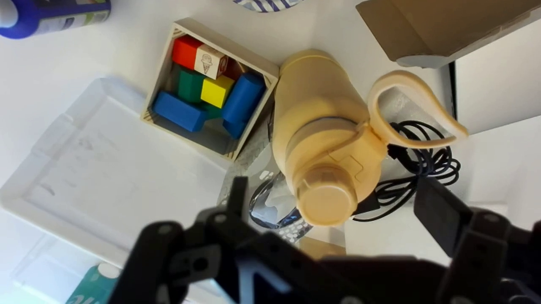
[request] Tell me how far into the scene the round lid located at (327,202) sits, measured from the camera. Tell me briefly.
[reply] Around 8.2 inches.
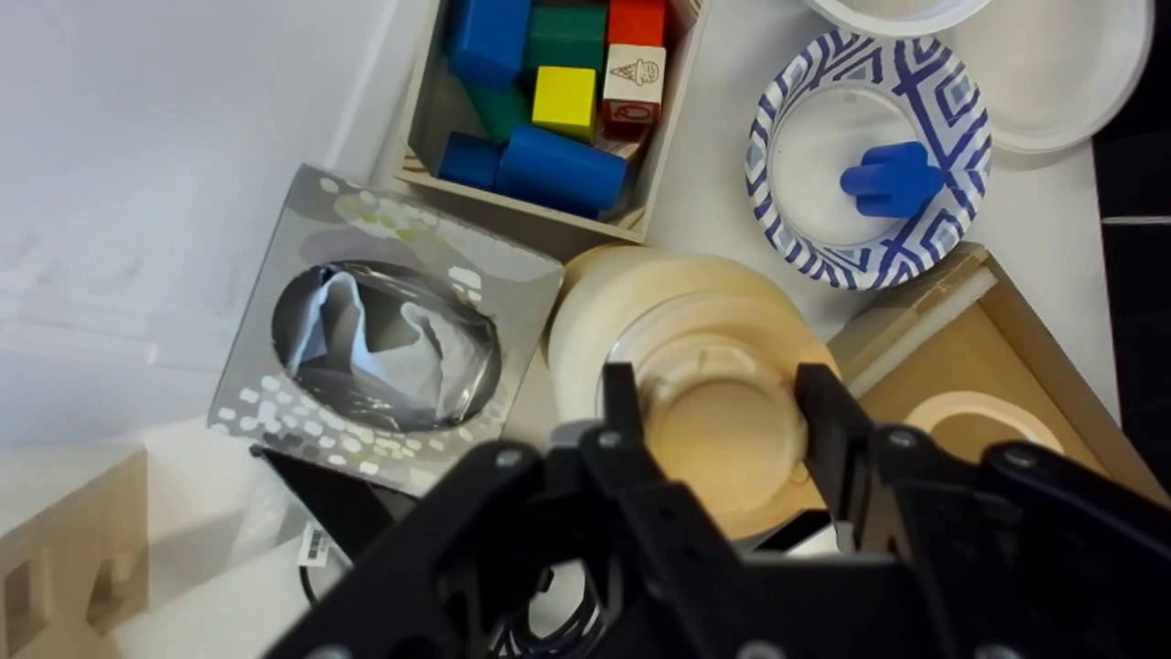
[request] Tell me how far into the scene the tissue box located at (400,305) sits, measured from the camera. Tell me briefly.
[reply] Around 10.1 inches.
